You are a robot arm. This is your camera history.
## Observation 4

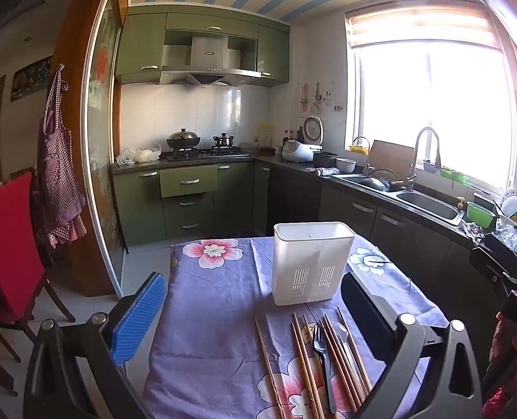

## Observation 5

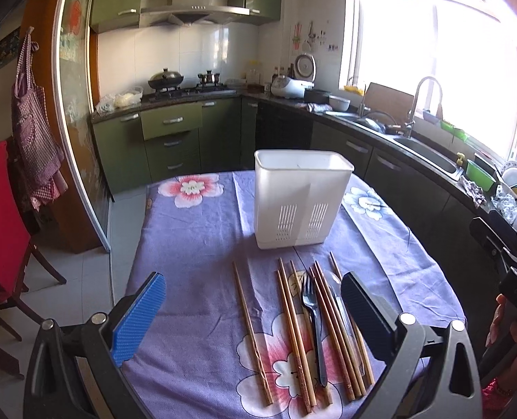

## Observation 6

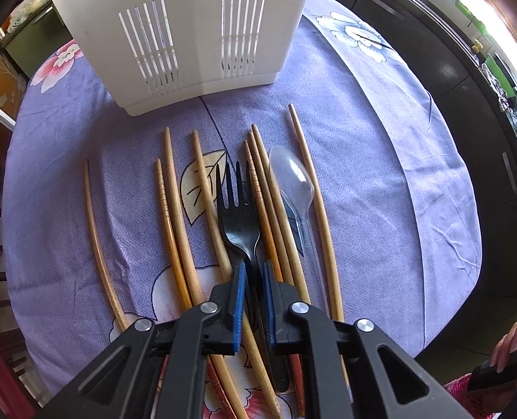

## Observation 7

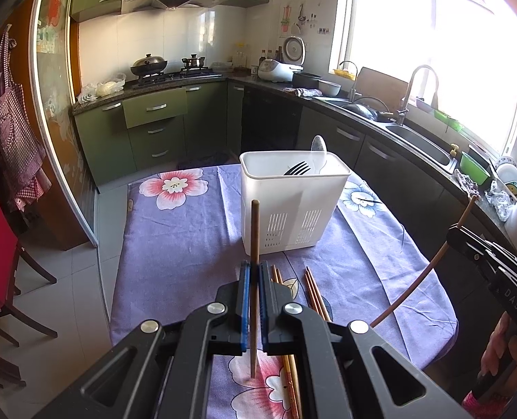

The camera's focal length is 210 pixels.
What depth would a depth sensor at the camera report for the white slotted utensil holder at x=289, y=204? 10.7 in
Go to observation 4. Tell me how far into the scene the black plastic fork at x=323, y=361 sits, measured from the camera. 10.1 in
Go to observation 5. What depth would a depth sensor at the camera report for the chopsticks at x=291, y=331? 9.6 in
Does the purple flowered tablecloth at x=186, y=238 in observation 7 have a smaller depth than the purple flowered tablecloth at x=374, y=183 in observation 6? nope
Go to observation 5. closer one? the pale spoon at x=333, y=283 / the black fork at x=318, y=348 the black fork
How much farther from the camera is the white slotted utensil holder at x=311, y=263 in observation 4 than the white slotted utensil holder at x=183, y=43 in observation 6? 10.3 in
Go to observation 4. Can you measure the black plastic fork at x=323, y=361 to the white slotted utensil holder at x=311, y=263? 6.8 in
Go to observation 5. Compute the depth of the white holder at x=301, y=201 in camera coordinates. 12.0 in
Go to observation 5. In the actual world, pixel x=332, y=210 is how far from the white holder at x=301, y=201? 2.4 in
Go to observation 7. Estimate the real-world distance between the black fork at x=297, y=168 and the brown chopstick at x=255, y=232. 6.8 in
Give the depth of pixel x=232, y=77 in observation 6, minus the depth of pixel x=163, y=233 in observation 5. -9.5 in
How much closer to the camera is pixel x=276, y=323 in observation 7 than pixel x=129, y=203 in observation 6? 2.2 in
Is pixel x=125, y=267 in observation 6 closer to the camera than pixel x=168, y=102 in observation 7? yep
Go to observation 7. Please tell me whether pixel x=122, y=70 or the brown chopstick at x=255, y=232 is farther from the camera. pixel x=122, y=70
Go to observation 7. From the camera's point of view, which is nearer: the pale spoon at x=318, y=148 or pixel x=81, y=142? the pale spoon at x=318, y=148
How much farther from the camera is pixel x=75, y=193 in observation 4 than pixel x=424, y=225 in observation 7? 6.6 in
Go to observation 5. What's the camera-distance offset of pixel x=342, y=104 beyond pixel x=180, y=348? 37.9 in
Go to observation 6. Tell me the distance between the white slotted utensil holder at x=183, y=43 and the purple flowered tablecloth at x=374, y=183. 6.7 in
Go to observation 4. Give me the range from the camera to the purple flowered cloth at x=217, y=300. 15.5 in
